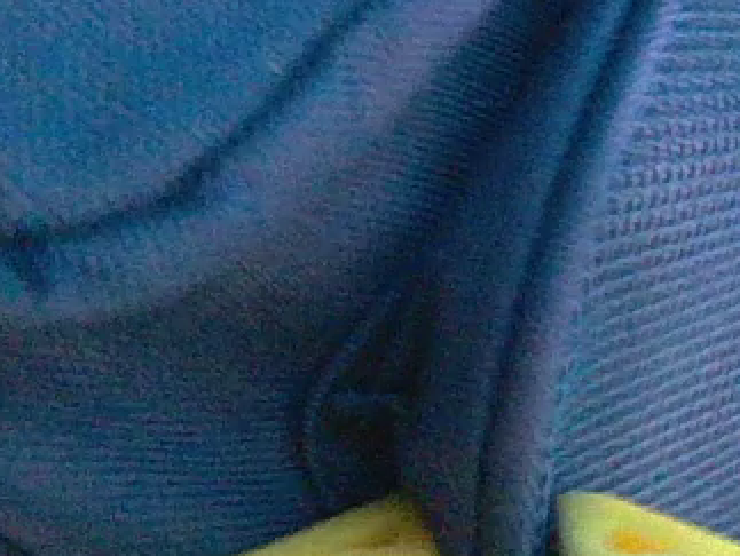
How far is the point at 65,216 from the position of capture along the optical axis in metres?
0.070

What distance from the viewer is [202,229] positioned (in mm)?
76

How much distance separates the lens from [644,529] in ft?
0.253

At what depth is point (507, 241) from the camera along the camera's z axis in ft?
0.264

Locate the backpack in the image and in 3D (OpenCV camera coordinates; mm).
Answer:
[221, 5], at (-12, -23, 76)

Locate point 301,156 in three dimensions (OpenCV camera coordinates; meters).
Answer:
(-0.006, -0.011, 0.079)

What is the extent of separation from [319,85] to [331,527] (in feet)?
0.130

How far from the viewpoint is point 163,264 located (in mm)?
74

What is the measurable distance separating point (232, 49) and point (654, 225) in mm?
43

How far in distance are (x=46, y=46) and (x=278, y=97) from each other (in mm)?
18

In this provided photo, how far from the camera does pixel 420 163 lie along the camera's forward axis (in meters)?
0.087

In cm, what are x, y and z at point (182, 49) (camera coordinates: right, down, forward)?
(-1.5, -1.9, 7.5)

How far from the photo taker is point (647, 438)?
9.1 cm

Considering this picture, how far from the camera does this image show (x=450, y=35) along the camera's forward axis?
0.084 m

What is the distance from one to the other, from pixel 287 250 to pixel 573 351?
2.7cm
